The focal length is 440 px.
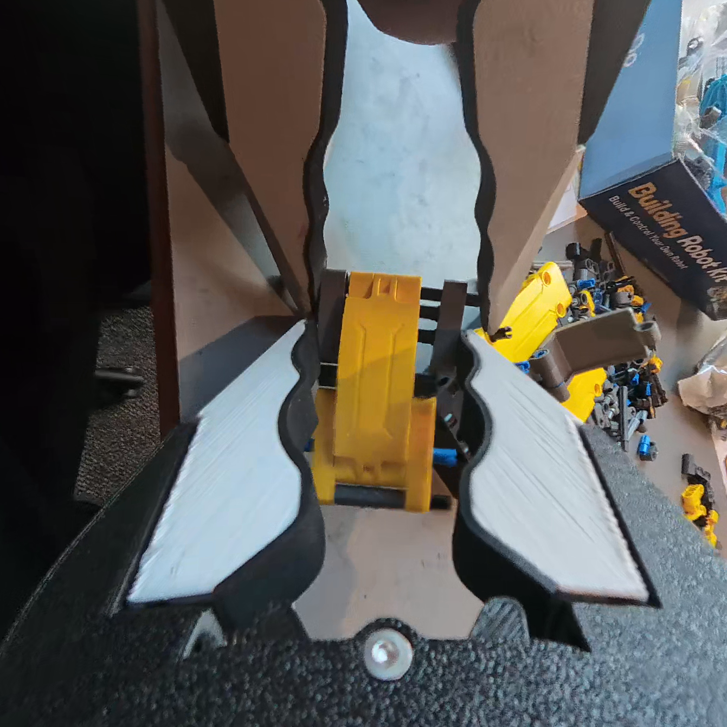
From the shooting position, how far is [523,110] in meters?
0.101

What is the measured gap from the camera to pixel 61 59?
8.96 inches

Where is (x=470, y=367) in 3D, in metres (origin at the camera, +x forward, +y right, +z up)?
(0.118, 0.031, -0.001)

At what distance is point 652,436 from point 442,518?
0.215 metres

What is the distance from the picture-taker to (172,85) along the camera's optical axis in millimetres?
145

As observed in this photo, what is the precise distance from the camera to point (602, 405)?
0.259 metres

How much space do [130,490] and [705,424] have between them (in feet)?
1.469

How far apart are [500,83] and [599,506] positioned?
0.302 ft

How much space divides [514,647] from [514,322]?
14.6 cm

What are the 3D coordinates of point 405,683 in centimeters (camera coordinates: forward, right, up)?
(4.9, 0.5, -3.7)

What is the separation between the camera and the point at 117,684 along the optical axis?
5.3 cm

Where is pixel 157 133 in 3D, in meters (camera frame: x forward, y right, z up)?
(0.147, -0.064, 0.073)

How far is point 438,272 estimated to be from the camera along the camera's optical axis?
0.203m

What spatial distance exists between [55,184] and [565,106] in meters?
0.231

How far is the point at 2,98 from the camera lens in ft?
0.689

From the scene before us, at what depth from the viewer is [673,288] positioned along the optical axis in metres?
0.343

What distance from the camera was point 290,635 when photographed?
5.6 centimetres
